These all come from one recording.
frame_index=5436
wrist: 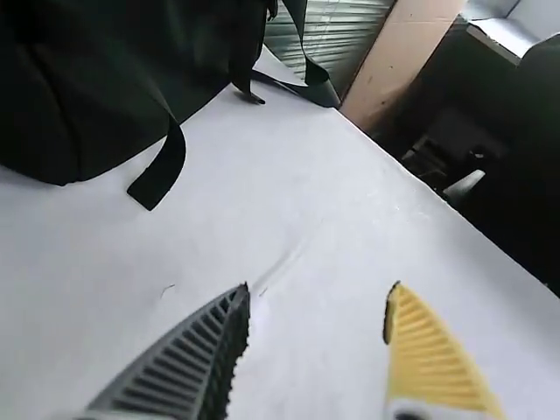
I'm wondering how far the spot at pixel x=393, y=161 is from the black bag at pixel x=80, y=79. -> ~34.5cm.
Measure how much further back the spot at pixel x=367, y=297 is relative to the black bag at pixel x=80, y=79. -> ~7.0cm.
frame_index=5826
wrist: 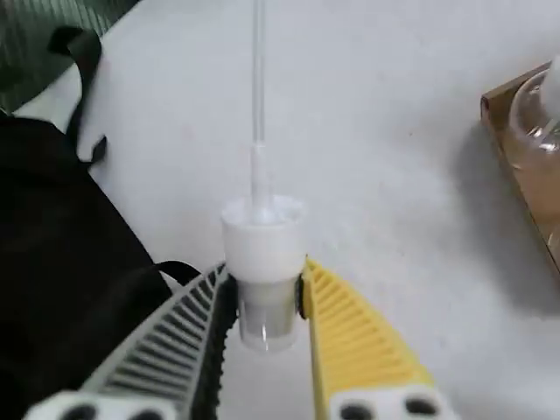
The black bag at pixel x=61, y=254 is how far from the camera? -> ~39.1cm.
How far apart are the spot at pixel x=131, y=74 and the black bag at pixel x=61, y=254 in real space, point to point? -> ~21.5cm.
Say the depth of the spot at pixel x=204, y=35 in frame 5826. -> ~41.3cm.
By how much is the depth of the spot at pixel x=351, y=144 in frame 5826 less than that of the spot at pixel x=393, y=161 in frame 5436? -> 13.5cm.
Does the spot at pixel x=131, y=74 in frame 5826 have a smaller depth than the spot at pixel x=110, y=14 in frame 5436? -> No.
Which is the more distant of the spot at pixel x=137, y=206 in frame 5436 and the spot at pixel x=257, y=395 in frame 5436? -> The spot at pixel x=137, y=206 in frame 5436.
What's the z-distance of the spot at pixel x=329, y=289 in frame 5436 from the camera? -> ~31.2cm.
